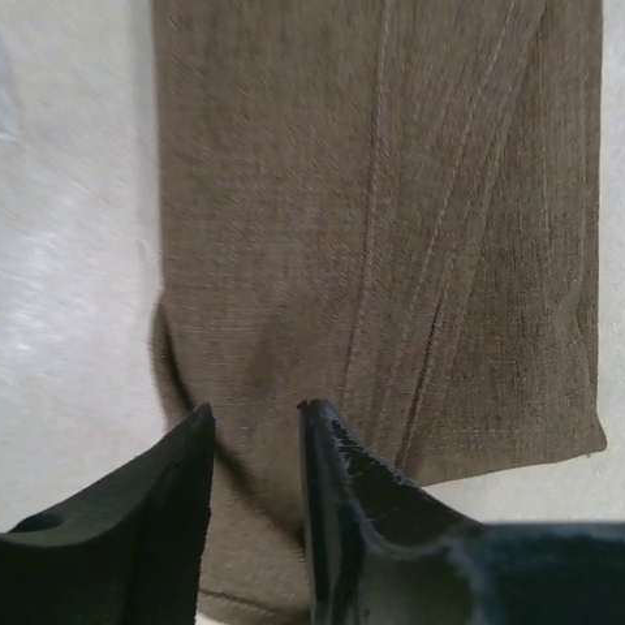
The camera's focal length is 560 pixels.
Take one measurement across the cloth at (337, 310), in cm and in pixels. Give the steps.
Actual span ≈ 15.4 cm
Edges: (156, 312), (595, 308)
Span in the image = √((595 − 156)² + (312 − 308)²) = 439 px
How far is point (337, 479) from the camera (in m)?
0.10
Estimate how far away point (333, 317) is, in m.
0.19
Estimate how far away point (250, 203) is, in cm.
17.7
